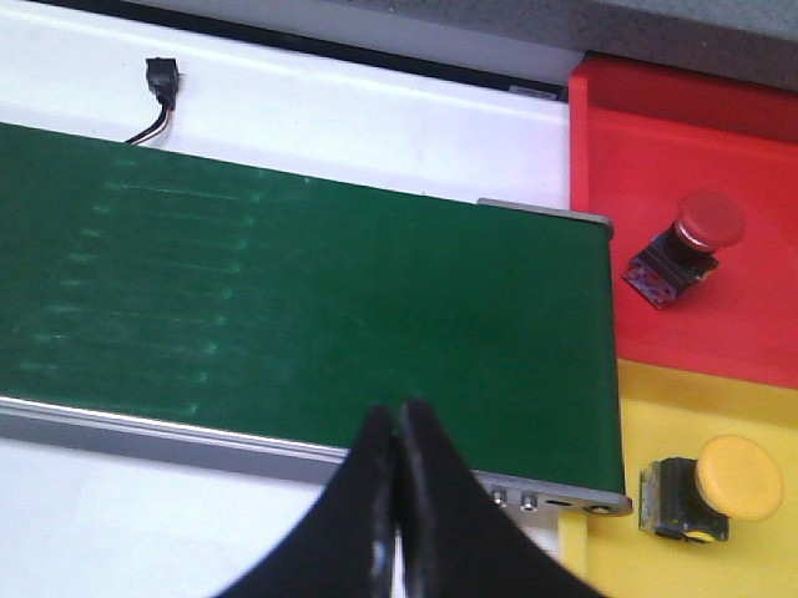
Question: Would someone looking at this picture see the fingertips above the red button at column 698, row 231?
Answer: Nope.

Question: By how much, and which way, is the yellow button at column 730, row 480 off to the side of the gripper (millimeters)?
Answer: 144 mm to the right.

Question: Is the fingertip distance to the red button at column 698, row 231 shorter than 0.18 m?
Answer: Nope.

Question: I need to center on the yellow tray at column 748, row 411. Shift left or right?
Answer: Right.

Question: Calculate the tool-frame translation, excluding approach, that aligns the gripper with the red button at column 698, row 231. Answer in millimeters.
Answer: 165 mm to the right; 23 mm down.

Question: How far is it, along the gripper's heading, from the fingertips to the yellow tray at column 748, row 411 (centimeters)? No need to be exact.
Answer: 22 cm.

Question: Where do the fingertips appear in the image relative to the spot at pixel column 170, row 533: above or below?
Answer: Above.

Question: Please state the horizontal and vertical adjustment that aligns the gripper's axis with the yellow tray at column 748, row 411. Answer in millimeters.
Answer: 204 mm to the right; 127 mm down.

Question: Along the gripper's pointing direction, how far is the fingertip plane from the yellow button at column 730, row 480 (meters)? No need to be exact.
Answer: 0.13 m.

